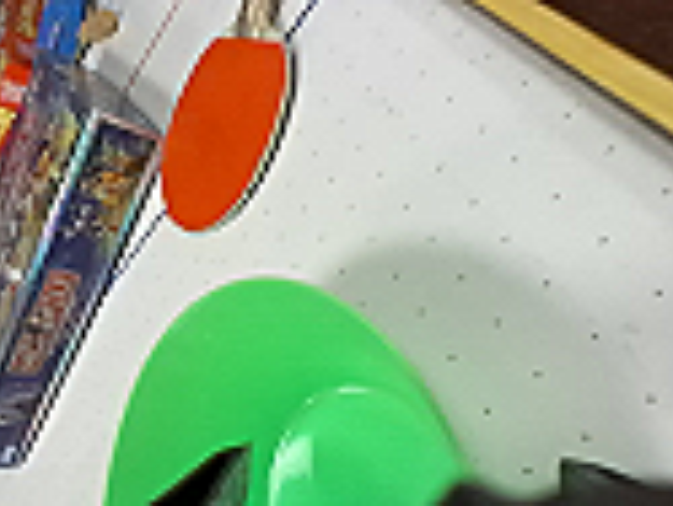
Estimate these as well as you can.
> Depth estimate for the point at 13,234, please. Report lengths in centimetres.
About 47.9 cm.
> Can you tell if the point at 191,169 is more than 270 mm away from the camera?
Yes.
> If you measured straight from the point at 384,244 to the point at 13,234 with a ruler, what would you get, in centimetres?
About 41.8 cm.
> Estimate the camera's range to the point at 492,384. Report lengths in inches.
About 7.6 in.
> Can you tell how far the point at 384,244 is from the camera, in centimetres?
About 24.4 cm.
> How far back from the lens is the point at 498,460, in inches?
About 7.4 in.
